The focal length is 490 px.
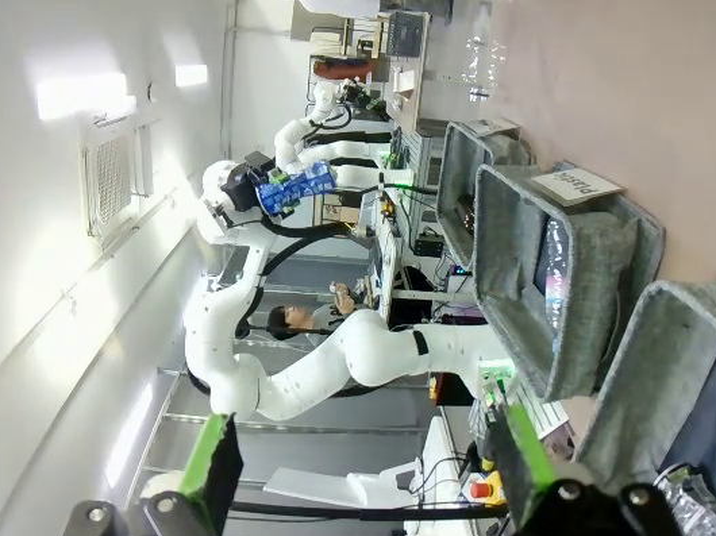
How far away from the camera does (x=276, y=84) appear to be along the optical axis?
214.91 inches

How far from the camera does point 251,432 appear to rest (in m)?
3.821

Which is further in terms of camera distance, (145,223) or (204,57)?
(204,57)

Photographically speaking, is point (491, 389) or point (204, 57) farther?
point (204, 57)

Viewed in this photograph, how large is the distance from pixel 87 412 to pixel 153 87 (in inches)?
97.71

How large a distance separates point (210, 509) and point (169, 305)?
432.8cm

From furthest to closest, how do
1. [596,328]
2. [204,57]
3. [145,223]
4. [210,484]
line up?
[204,57], [145,223], [596,328], [210,484]

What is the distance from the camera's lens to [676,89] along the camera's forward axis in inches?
15.45

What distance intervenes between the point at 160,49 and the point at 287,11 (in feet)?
7.502

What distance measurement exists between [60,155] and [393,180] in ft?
5.997

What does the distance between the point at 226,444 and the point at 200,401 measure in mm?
4213

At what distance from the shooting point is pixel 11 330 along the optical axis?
1883 mm

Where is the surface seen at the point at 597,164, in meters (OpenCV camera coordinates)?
(0.302, -0.133, 0.555)

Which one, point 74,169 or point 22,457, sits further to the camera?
point 74,169

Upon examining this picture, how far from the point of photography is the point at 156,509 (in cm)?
8.6

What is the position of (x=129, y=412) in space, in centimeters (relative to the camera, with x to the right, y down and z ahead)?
(-166.9, 104.5, 316.6)

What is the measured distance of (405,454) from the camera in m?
3.844

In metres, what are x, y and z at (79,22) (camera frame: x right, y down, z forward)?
(-1.602, -1.425, 2.226)

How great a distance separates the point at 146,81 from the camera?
3302mm

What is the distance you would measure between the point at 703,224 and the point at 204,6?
5181mm

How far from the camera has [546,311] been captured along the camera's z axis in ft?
2.186

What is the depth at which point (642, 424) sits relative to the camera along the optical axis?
0.396 meters

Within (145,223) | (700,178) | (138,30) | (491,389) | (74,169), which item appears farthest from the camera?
(145,223)
